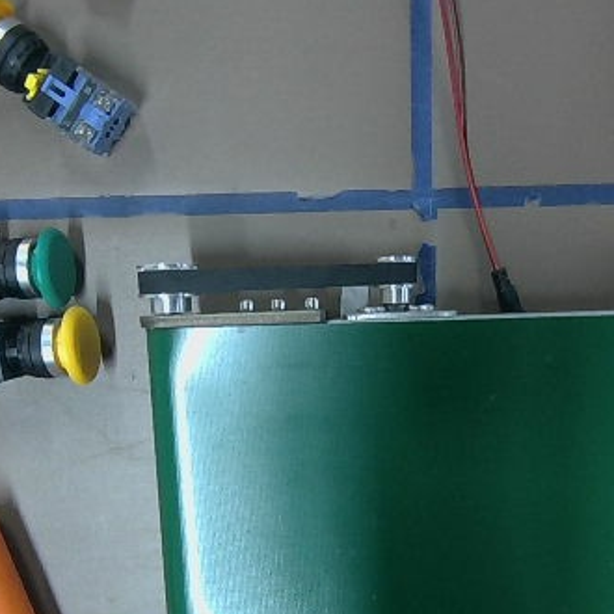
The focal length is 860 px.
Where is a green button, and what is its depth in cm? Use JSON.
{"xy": [51, 259], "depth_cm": 41.2}
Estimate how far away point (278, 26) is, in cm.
41.3
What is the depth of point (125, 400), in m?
0.453
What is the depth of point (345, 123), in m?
0.420
